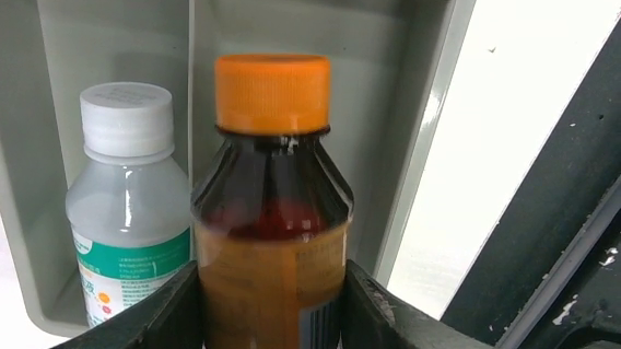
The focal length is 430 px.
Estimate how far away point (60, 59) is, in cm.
15.8
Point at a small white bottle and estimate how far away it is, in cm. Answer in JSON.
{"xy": [129, 198], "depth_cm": 13.9}
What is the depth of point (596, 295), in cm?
18.4
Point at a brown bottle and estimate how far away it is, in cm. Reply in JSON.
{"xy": [272, 206], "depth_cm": 10.2}
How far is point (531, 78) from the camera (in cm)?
14.4
